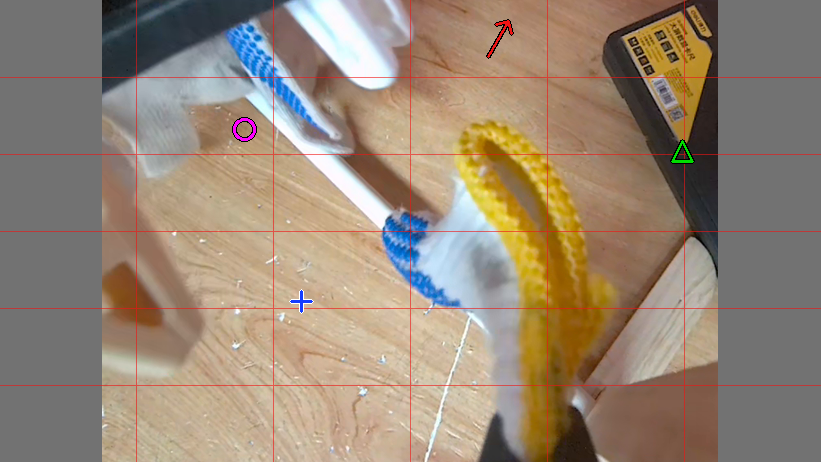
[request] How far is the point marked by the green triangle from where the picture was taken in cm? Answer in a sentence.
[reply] I'd say 30.6 cm.
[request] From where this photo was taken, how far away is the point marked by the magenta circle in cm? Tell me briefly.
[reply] About 39.5 cm from the camera.
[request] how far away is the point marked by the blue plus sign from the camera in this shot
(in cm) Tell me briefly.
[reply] Close to 36.3 cm.
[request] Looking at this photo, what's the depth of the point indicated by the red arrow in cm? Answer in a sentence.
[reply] Its depth is about 37.5 cm.
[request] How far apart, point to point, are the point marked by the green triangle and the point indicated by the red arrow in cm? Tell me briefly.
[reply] Just about 15.3 cm.
